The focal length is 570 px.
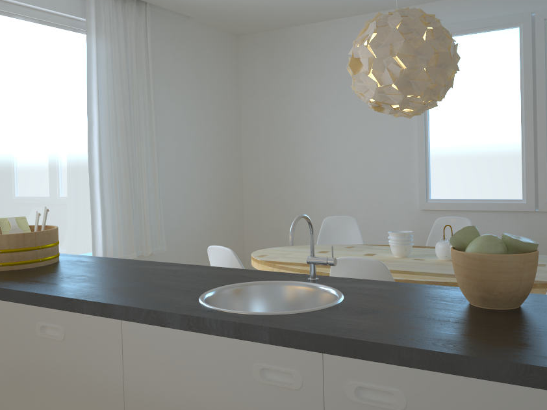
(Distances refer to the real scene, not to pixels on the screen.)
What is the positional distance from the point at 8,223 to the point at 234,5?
3.09 m

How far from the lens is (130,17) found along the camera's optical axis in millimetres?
4552

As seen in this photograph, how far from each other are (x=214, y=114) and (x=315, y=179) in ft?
3.89

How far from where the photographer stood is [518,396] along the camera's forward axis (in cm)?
106

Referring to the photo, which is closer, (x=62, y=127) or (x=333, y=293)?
(x=333, y=293)

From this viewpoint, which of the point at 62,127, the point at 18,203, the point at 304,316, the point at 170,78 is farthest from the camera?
the point at 170,78

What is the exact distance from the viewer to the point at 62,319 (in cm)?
168

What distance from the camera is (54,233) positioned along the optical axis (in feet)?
7.58

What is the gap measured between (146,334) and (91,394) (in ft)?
0.96

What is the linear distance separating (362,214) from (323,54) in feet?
5.22

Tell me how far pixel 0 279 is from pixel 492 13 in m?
4.31

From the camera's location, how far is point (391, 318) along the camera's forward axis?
1.38m

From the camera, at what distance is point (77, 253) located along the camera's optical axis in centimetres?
432

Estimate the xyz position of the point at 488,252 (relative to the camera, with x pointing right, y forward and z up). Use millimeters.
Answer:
(512, 1400, -112)

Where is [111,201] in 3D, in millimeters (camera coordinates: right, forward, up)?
(-1234, 4340, 25)

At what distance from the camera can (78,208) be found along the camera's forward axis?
432cm

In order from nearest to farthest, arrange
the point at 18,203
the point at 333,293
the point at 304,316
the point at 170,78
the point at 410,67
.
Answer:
the point at 304,316, the point at 333,293, the point at 410,67, the point at 18,203, the point at 170,78

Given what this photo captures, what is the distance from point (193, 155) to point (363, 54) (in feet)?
8.20

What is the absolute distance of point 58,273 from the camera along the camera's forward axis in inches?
81.0

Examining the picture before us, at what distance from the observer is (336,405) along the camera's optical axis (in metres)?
1.25

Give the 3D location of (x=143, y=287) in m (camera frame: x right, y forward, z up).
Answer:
(-0.40, 1.79, -0.26)

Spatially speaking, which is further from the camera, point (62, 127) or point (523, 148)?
point (523, 148)

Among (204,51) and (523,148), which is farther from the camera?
(204,51)
